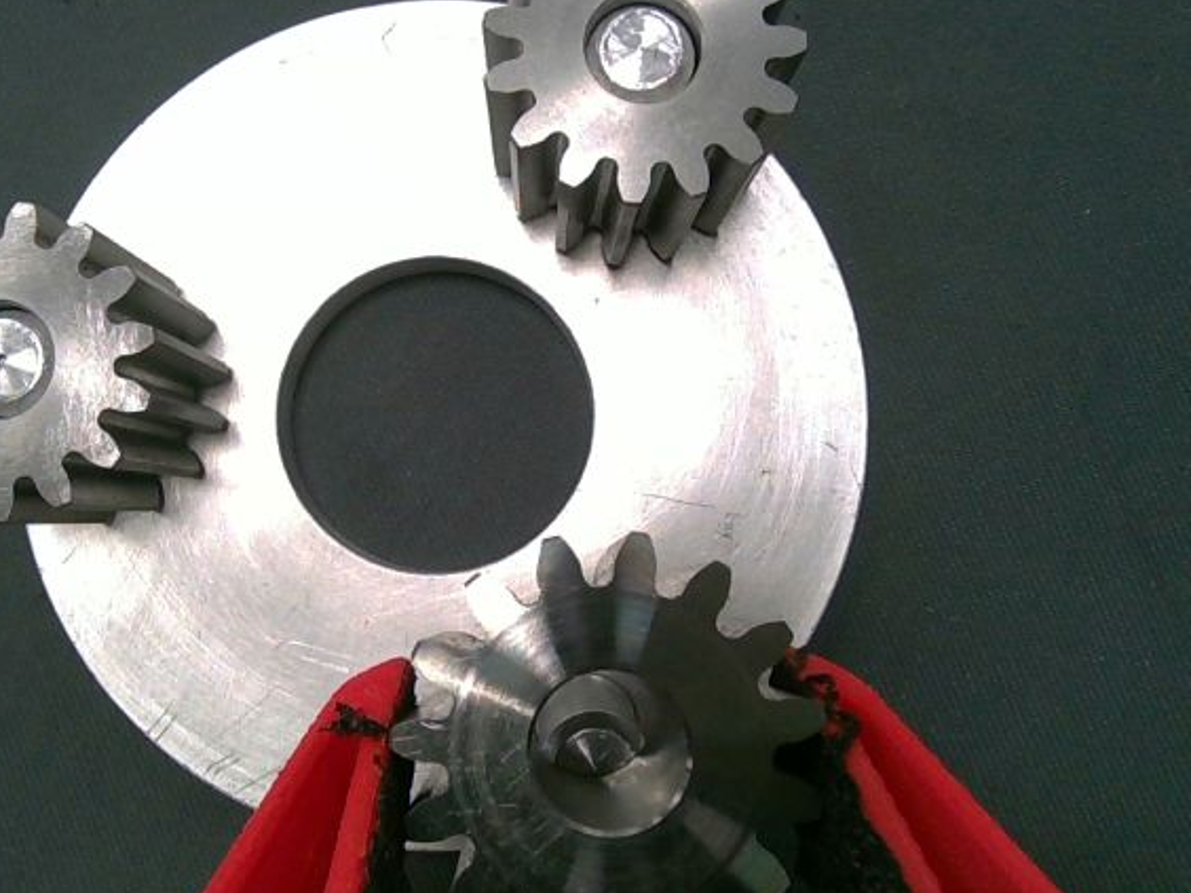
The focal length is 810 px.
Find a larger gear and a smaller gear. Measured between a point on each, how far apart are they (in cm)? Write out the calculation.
Larger gear: pixel (607, 733), depth ≈ 7.7 cm
Smaller gear: pixel (34, 357), depth ≈ 10.9 cm
Difference in the image plane ≈ 8.4 cm
Depth difference = 10.9 − 7.7 = 3.2 cm
Total distance = √(difference in the image plane² + depth difference²) = √(8.4² + 3.2²) = 9.0 cm
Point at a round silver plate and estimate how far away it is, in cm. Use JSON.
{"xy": [319, 163], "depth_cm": 13.6}
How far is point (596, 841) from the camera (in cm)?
7.6
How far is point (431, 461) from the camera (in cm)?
13.9
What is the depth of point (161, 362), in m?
0.114
